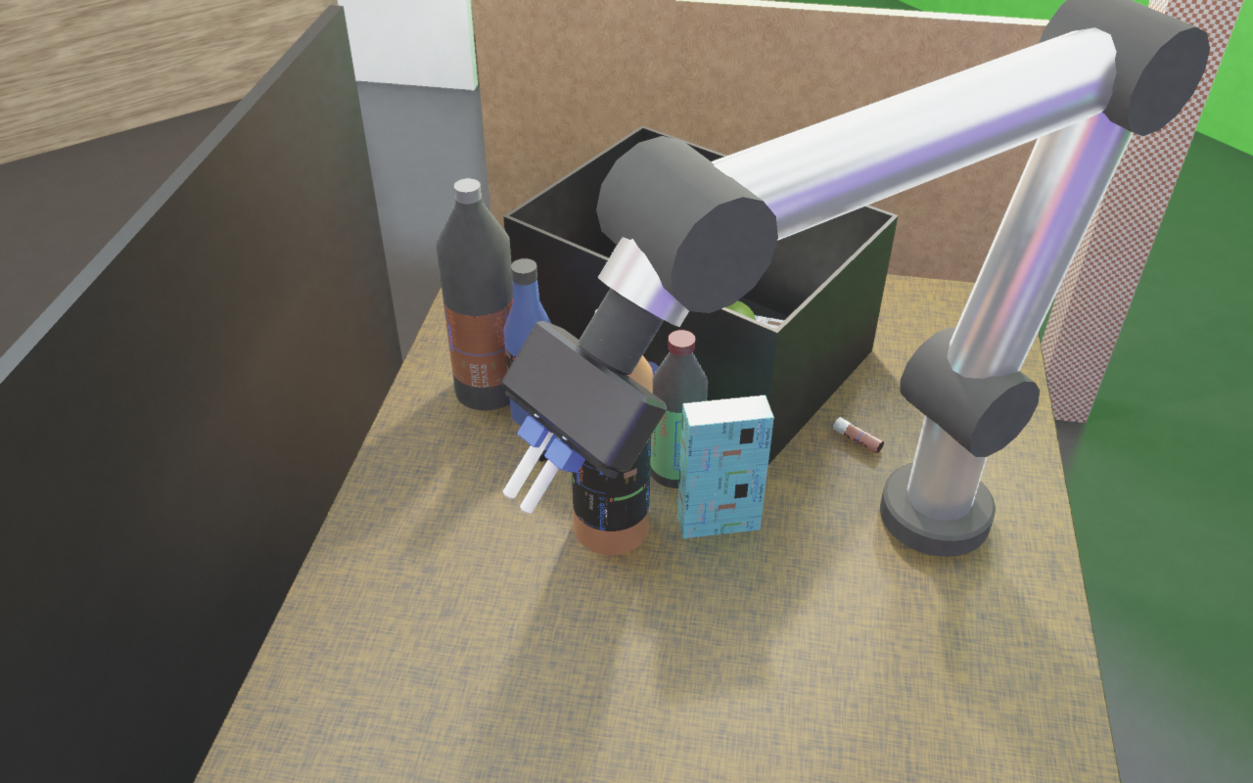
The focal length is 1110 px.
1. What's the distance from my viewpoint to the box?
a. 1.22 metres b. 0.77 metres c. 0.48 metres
a
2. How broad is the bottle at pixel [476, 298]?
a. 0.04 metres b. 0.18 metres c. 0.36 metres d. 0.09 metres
d
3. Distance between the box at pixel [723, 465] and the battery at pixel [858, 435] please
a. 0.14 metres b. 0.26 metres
b
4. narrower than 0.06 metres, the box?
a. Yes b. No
b
